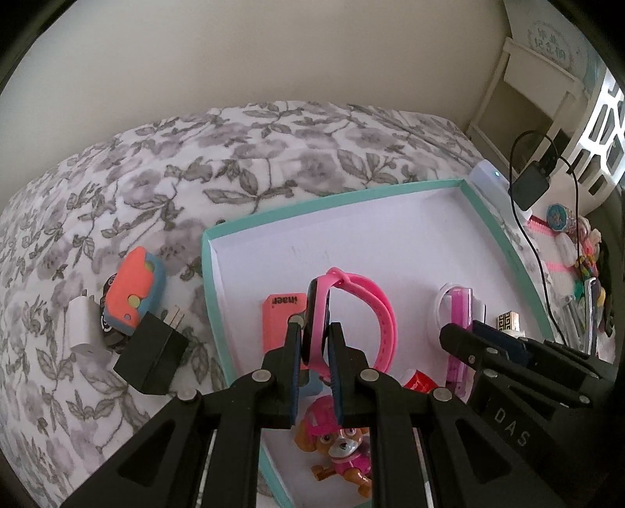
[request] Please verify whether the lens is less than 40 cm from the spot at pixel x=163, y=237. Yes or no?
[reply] yes
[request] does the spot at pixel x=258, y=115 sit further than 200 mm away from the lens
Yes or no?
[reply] yes
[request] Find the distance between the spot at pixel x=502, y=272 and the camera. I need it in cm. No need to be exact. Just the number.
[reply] 21
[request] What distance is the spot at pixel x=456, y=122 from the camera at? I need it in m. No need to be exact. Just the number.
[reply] 0.43
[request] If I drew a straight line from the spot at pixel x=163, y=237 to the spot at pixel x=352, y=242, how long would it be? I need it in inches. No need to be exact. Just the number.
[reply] 7
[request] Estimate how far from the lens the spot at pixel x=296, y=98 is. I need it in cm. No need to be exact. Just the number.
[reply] 37
